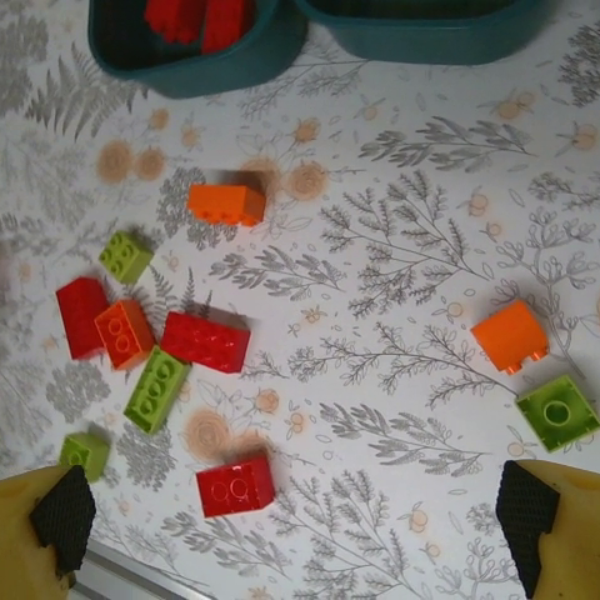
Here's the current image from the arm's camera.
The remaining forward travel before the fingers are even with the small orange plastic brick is 6 inches.
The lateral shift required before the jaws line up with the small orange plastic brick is 5 inches right.
